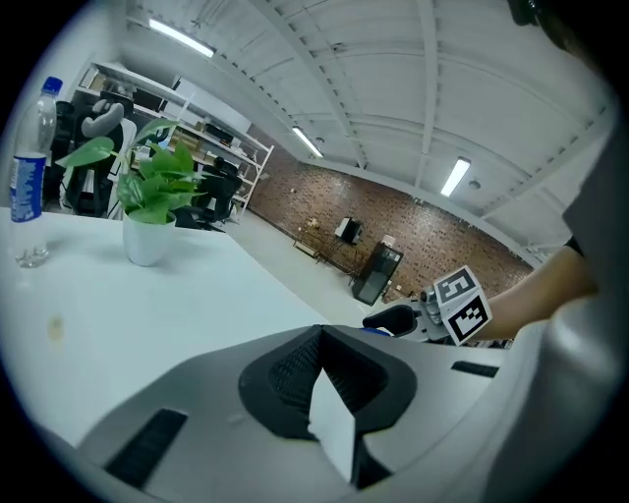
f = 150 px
> Pick the farther one: the surface at (452, 207) or the surface at (266, 282).
The surface at (452, 207)
> Depth estimate for the surface at (393, 225), please. No need to be exact.
3.4 m
> How distant is the surface at (393, 225) from the surface at (207, 151)? No need to be exact.
4.3 m
> How much more distant from the viewpoint is the surface at (325, 258) than the surface at (207, 151)? No need to be exact.
1.9 m
> delta depth the surface at (301, 274) vs the surface at (186, 271)? No need to be exact.
2.3 m
> What's the as-the-crow-flies distance from the surface at (301, 274) to the surface at (186, 271)? No need to be exact.
2.3 m
